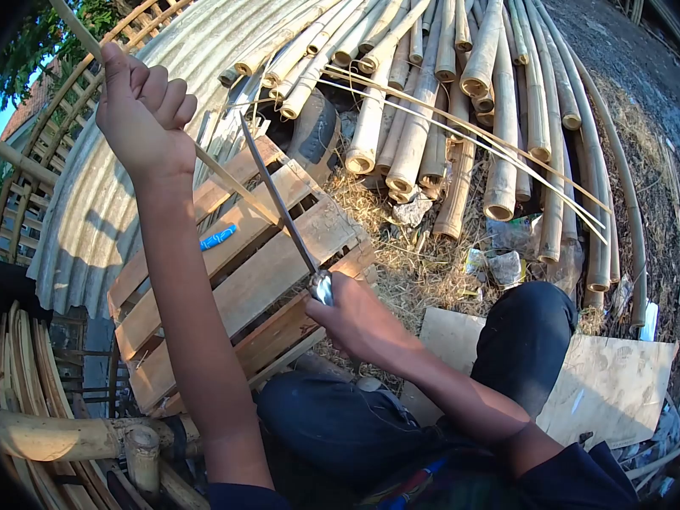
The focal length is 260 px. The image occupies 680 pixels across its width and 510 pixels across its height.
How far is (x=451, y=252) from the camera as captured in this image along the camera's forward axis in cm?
72.8

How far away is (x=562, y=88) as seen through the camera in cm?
61.3

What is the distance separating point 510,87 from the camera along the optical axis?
58.2 centimetres

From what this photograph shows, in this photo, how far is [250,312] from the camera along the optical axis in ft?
1.22

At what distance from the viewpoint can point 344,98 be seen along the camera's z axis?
1000 mm

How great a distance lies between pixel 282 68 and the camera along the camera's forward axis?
65.4cm

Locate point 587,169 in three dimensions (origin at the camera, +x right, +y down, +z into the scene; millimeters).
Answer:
(865, -296, 565)

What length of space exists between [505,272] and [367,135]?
52.9cm

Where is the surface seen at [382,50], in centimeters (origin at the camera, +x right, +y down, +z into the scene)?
(12.2, -61.9, 60.3)

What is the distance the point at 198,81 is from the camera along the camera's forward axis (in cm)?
75.8

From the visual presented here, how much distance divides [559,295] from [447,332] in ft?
1.36

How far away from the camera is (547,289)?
292 millimetres

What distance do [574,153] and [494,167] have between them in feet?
1.93

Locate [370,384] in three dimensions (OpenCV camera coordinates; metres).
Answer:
(0.083, 0.369, 0.673)

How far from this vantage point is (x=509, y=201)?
0.49 m

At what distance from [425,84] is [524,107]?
441mm

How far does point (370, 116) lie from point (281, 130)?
1.785ft

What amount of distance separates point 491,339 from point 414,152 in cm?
47.2
